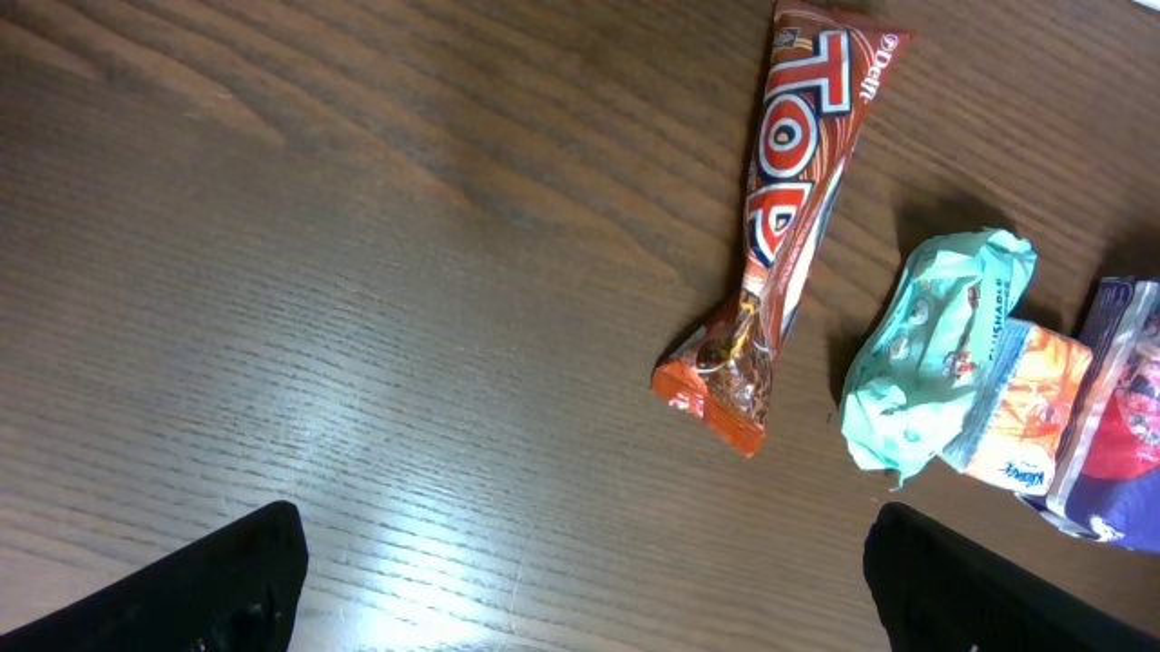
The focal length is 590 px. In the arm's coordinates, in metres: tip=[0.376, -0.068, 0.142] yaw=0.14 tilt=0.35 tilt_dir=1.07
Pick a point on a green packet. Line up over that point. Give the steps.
Green packet: at (916, 377)
Where the gripper would land: (505, 347)
Error right in the image ≈ 0.164 m
Error up in the image ≈ -0.010 m
Image right, in the arm's axes = (cos(yaw), sin(yaw)) = (cos(0.14), sin(0.14)) = (0.990, 0.140)
Image up, in the arm's axes = (-sin(yaw), cos(yaw)) = (-0.140, 0.990)
Move = error right × image right + error up × image up = 0.164 × (0.990, 0.140) + (-0.010) × (-0.140, 0.990) = (0.164, 0.013) m
Goal = tip + move = (0.376, -0.068) + (0.164, 0.013) = (0.540, -0.055) m
Distance to move = √(0.164² + 0.013²) = 0.165 m
Already lined up (within 0.02 m)? 0.165 ≥ 0.02, so no
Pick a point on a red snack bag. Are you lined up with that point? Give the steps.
Red snack bag: at (836, 51)
Where the gripper would land: (505, 347)
Error right in the image ≈ 0.116 m
Error up in the image ≈ 0.112 m
Image right, in the arm's axes = (cos(yaw), sin(yaw)) = (cos(0.14), sin(0.14)) = (0.990, 0.140)
Image up, in the arm's axes = (-sin(yaw), cos(yaw)) = (-0.140, 0.990)
Move = error right × image right + error up × image up = 0.116 × (0.990, 0.140) + 0.112 × (-0.140, 0.990) = (0.099, 0.127) m
Goal = tip + move = (0.376, -0.068) + (0.099, 0.127) = (0.475, 0.059) m
Distance to move = √(0.099² + 0.127²) = 0.161 m
Lined up (within 0.02 m)? 0.161 ≥ 0.02, so no
